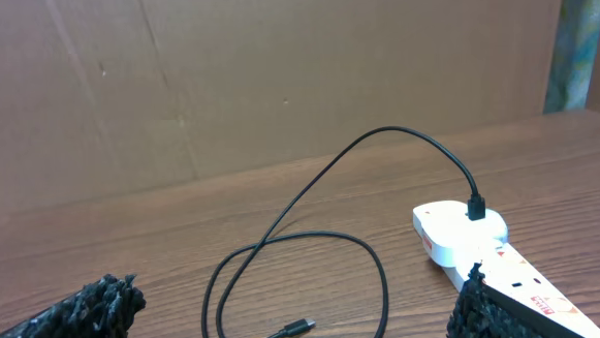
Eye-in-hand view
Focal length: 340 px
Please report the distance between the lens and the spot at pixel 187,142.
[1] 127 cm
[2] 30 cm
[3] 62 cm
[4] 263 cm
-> [3] 62 cm
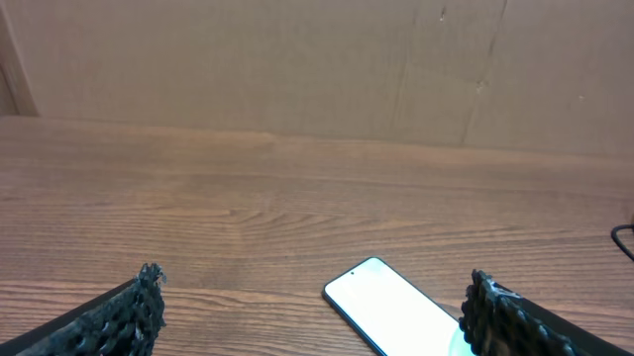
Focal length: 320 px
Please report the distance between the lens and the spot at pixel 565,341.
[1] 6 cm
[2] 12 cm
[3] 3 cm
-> [1] 6 cm
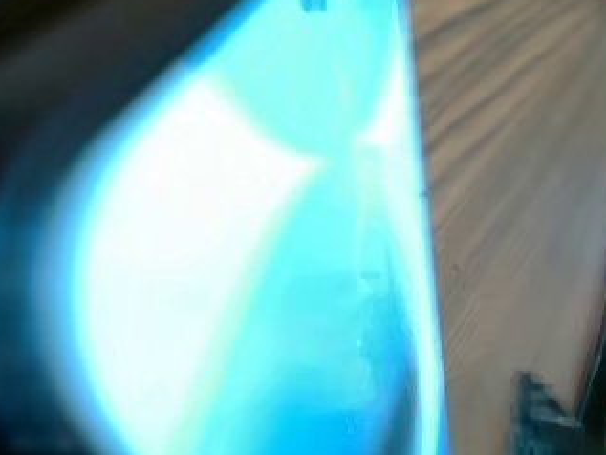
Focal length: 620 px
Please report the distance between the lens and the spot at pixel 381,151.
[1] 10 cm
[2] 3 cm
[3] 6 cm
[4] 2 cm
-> [1] 10 cm
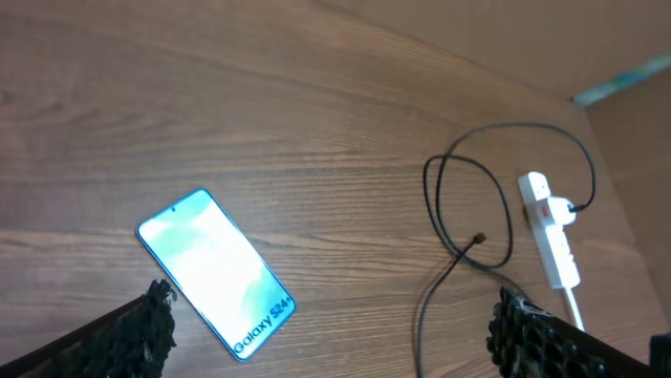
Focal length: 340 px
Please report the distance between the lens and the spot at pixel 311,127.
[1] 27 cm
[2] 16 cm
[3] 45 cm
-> [3] 45 cm
